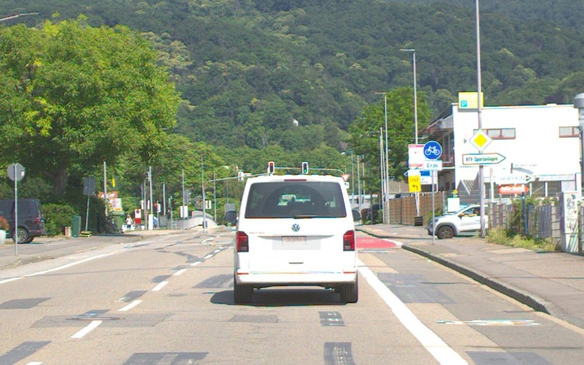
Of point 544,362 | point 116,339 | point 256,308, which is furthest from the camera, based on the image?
point 256,308

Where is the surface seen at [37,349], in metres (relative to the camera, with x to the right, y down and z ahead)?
(-2.64, 1.73, 18.92)

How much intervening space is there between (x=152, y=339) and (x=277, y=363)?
3.38 meters

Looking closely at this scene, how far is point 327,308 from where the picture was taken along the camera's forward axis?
25919 millimetres

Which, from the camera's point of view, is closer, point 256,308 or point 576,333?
point 576,333

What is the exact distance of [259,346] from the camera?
19.4 metres

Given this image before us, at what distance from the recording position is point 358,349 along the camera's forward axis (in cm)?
1885

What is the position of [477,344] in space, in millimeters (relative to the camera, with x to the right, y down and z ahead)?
(1987, 1717, 19485)

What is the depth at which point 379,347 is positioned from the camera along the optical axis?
746 inches

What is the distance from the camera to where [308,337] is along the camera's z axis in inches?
800

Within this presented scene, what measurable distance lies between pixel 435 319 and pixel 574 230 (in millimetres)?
23464

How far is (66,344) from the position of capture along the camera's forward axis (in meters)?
19.5

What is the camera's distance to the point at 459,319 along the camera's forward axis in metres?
23.7

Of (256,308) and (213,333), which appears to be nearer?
(213,333)

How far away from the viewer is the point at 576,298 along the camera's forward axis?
86.6 feet

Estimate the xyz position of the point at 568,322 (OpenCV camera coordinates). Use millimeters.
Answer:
(3532, 1771, 23314)

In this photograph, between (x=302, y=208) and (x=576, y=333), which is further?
(x=302, y=208)

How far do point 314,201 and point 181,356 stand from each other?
893 cm

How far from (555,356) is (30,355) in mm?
5223

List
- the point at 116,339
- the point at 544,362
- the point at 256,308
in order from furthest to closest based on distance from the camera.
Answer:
the point at 256,308 > the point at 116,339 > the point at 544,362

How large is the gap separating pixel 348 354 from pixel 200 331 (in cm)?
349

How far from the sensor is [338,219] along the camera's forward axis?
2673 centimetres

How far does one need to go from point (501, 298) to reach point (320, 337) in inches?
356
